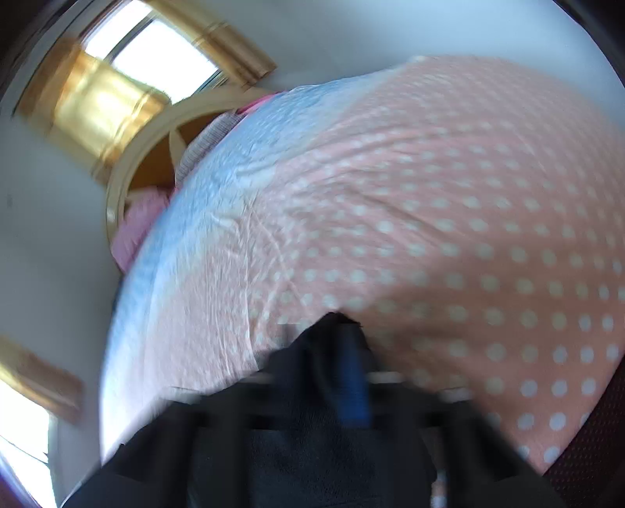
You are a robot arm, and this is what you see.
Please tell me the depth of pixel (346, 219) as seen from the camera. Tell me briefly.

In camera coordinates, pixel (346, 219) has a depth of 7.4 inches.

how far away is pixel (468, 247) from the camera in this shot
Tell me briefly.

The camera sees pixel (468, 247) at a depth of 4.7 inches.

Distance of pixel (484, 226) from the lens? Tell me briefly.

Pixel (484, 226) appears at a camera distance of 4.6 inches.

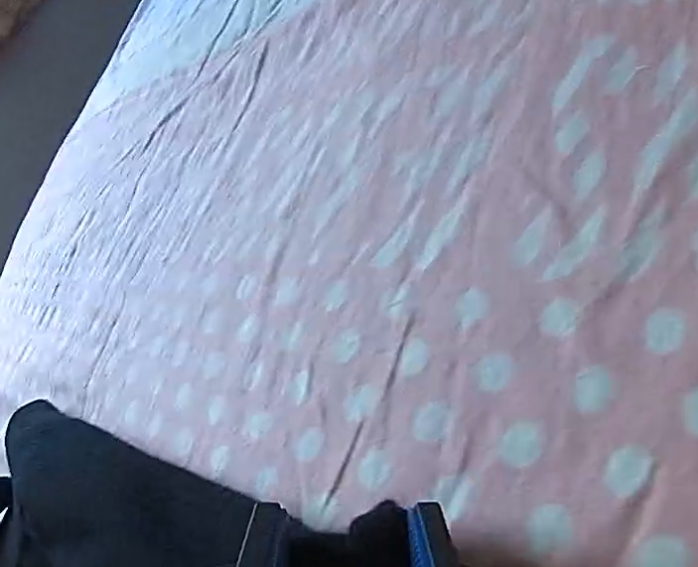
Please tell me the depth of pixel (306, 220) as seen from the camera. Tell me briefly.

In camera coordinates, pixel (306, 220) has a depth of 8.0 inches.

how far away is pixel (130, 419) from the camera in this shot
Tell me briefly.

The camera sees pixel (130, 419) at a depth of 8.9 inches.

Distance of pixel (575, 195) from the lens? Tell me briefly.

Pixel (575, 195) appears at a camera distance of 5.3 inches.

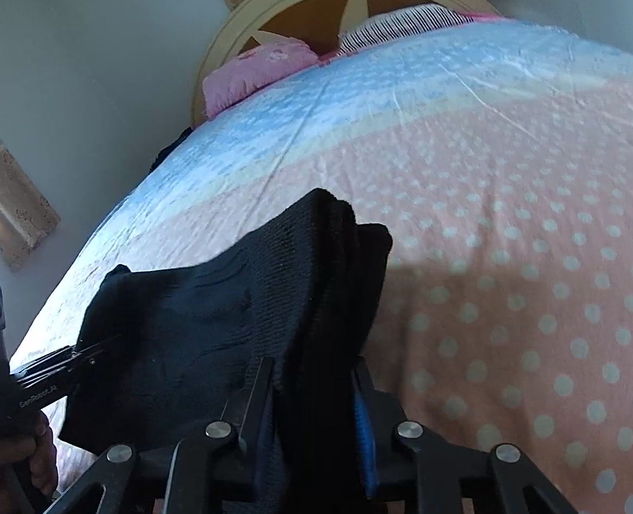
Please tell me the depth of pixel (460, 456) as seen from the camera. Tell me briefly.

In camera coordinates, pixel (460, 456) has a depth of 2.4 inches.

how far away is pixel (460, 249) from the camera in this shot
Tell me briefly.

The camera sees pixel (460, 249) at a depth of 6.7 inches.

Distance of pixel (239, 111) from the lens? Tell me briefly.

Pixel (239, 111) appears at a camera distance of 44.5 inches.

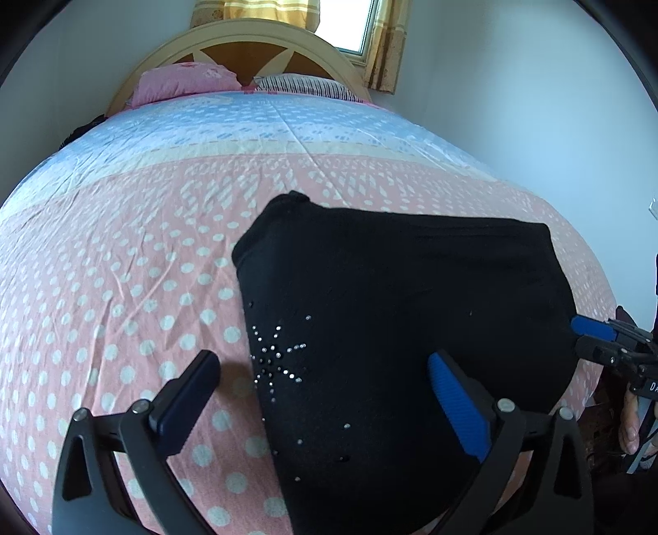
Please tell me the depth of pixel (152, 185) as seen from the camera. Tell me briefly.

In camera coordinates, pixel (152, 185) has a depth of 8.6 inches.

how far away is pixel (187, 324) from the camera in this shot
Tell me briefly.

The camera sees pixel (187, 324) at a depth of 4.7 inches.

Distance of pixel (240, 391) from the lens? Tell me briefly.

Pixel (240, 391) appears at a camera distance of 4.0 inches.

